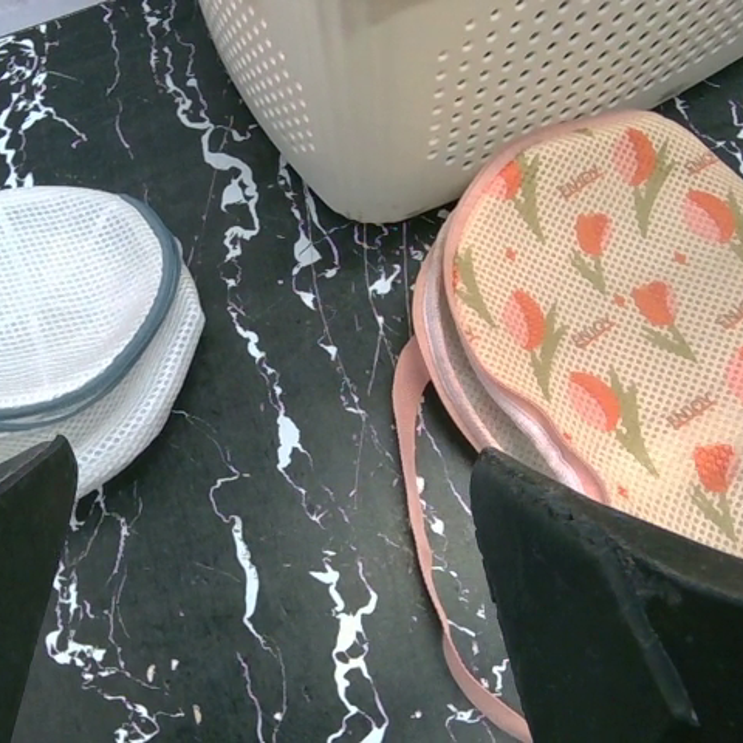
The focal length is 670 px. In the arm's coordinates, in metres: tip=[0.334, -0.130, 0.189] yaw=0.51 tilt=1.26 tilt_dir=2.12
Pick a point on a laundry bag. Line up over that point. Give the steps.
Laundry bag: at (27, 321)
Going straight down, the gripper lands at: (328, 559)
Offset right in the picture ≈ -0.152 m
Offset up in the picture ≈ 0.119 m
Picture right, in the arm's axes = (cos(yaw), sin(yaw)) = (cos(0.51), sin(0.51)) = (0.873, 0.488)
Picture up, in the arm's axes = (-sin(yaw), cos(yaw)) = (-0.488, 0.873)
Move = offset right * picture right + offset up * picture up = -0.152 * (0.873, 0.488) + 0.119 * (-0.488, 0.873) = (-0.191, 0.030) m
Target = tip + move = (0.334, -0.130) + (-0.191, 0.030) = (0.143, -0.100) m
Distance to move = sqrt((-0.191)^2 + 0.030^2) = 0.193 m
Lined up before the move (within 0.02 m)? 0.193 >= 0.02, so no
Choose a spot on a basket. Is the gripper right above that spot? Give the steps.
Basket: at (392, 85)
Going straight down, the gripper lands at: (328, 559)
Offset right in the picture ≈ 0.039 m
Offset up in the picture ≈ 0.171 m
Picture right, in the arm's axes = (cos(yaw), sin(yaw)) = (cos(0.51), sin(0.51)) = (0.873, 0.488)
Picture up, in the arm's axes = (-sin(yaw), cos(yaw)) = (-0.488, 0.873)
Move = offset right * picture right + offset up * picture up = 0.039 * (0.873, 0.488) + 0.171 * (-0.488, 0.873) = (-0.049, 0.168) m
Target = tip + move = (0.334, -0.130) + (-0.049, 0.168) = (0.285, 0.038) m
Distance to move = sqrt((-0.049)^2 + 0.168^2) = 0.175 m
Lined up (within 0.02 m)? 0.175 >= 0.02, so no
